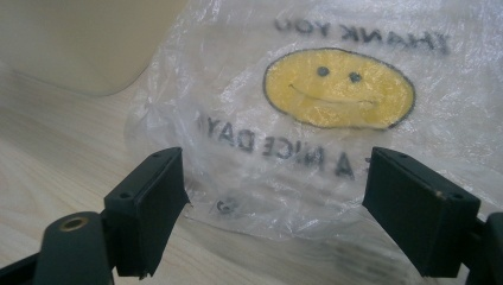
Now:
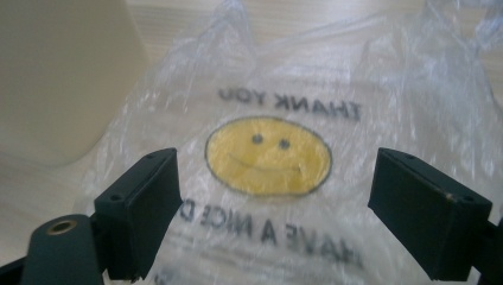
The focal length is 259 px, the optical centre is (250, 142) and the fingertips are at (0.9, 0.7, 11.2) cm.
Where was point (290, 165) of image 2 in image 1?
[363, 99]
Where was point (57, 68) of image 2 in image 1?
out of view
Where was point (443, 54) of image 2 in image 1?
out of view
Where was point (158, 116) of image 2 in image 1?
[209, 45]
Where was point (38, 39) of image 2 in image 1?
out of view
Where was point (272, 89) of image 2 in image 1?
[337, 20]
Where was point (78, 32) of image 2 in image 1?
out of view
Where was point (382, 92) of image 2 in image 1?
[477, 21]
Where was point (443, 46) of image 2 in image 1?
out of view
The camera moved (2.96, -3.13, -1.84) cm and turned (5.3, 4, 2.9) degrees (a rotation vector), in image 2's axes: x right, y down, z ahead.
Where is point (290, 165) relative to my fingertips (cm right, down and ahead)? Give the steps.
Match in image 1: (363, 99)
Lens distortion: small
Without the rotation = (363, 99) rotated by (-5.3, -4, -2.9) degrees = (339, 119)
Parallax in x = 339 - 290 = 49 px
Pixels from centre = 339 - 250 = 89 px
Depth = (focal length × move right - pixels from centre × move ahead) / parallax = (259 × 2.96 - 89 × (-1.84)) / 49 = (766.64 - (-163.76)) / 49 = 930.4 / 49 = 19.0 cm
Right of the camera = (x - centre x) × depth / focal length = (290 - 250) × 19.0 / 259 = 2.9 cm
Down from the camera = (y - centre y) × depth / focal length = (165 - 142) × 19.0 / 259 = 1.7 cm
From the fingertips = (right, down, depth) - fingertips = (2.9, 1.7, 19.0) - (0.9, 0.7, 11.2) = (2.0, 1.0, 7.8) cm
Between the fingers? no
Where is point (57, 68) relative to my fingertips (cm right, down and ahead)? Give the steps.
Match in image 1: out of view, so can't triangulate
Depth by eye ≈ 17.2 cm
Right of the camera ≈ -13.0 cm
Down from the camera ≈ -5.0 cm
From the fingertips = (right, down, depth) - fingertips = (-13.0, -5.0, 17.2) - (0.9, 0.7, 11.2) = (-13.9, -5.7, 6.0) cm
Between the fingers? no
